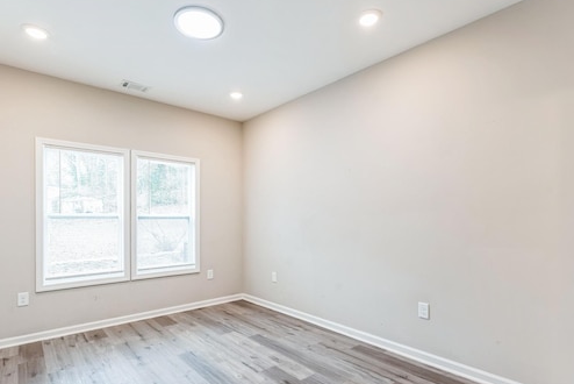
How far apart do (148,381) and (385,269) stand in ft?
7.15

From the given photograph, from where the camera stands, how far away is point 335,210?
11.4 feet

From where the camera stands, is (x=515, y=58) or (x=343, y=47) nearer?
(x=515, y=58)

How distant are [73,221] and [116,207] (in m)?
0.46

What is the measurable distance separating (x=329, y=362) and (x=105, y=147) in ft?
10.6

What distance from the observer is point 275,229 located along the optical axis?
4.23 m

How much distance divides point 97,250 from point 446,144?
3.71m

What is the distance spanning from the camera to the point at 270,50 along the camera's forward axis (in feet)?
9.51

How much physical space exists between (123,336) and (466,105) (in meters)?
3.76

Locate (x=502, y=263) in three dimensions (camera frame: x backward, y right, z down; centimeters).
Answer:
(-227, 152, 51)

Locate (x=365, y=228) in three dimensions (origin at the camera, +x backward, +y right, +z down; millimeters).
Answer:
(-3159, 771, 372)

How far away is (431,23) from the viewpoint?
8.36 feet

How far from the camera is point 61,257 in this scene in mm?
3304

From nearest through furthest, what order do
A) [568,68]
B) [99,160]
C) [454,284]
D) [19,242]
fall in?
[568,68]
[454,284]
[19,242]
[99,160]

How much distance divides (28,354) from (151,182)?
2.13 m

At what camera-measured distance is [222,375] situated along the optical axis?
7.76 feet

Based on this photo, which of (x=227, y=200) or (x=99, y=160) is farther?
(x=227, y=200)

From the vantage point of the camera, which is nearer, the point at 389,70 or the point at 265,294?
the point at 389,70

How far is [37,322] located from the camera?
3025 millimetres

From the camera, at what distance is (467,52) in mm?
2554

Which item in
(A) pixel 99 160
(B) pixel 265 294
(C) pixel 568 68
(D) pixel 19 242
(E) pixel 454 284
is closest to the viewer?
(C) pixel 568 68

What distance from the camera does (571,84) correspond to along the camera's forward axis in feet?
6.84

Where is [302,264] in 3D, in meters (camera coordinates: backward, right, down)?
(-3.82, 0.18, 0.89)
